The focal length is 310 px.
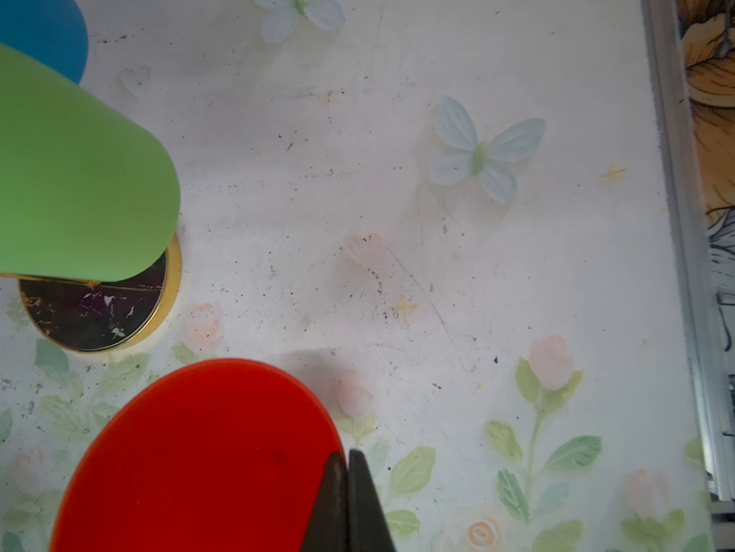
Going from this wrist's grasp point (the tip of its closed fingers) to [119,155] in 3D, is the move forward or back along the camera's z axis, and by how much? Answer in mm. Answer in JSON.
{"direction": "forward", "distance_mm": 35}

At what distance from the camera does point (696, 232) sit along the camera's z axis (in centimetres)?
36.1

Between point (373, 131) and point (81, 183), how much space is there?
0.841 feet

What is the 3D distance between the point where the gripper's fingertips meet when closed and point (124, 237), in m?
0.13

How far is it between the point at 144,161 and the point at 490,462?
336mm

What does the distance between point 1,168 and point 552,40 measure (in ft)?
1.38

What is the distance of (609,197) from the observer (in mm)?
312

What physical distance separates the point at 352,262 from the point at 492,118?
0.625 feet

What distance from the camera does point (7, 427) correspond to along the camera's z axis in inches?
11.14

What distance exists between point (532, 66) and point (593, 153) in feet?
0.33

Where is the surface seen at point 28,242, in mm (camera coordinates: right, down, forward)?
(-122, -12, 103)

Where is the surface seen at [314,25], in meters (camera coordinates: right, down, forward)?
(-0.056, -0.240, 0.329)

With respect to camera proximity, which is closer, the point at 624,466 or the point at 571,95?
the point at 624,466

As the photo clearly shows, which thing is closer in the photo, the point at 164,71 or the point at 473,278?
the point at 473,278

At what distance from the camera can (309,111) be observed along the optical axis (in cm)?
31.9

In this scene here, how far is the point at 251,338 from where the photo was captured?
29.5 centimetres

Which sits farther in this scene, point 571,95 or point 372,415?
point 571,95

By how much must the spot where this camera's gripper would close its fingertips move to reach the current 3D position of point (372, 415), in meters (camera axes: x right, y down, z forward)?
(0.012, 0.069, 0.197)

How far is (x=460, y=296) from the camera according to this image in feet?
0.99

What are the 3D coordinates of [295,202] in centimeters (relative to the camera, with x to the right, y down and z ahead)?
(-7.4, -6.8, 30.9)

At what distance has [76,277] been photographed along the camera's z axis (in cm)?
13.7

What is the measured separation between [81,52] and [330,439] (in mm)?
232

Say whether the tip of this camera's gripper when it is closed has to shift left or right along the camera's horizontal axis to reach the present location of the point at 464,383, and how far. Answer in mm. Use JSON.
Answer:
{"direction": "right", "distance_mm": 98}

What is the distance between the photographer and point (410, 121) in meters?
0.32

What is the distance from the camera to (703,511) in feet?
0.93
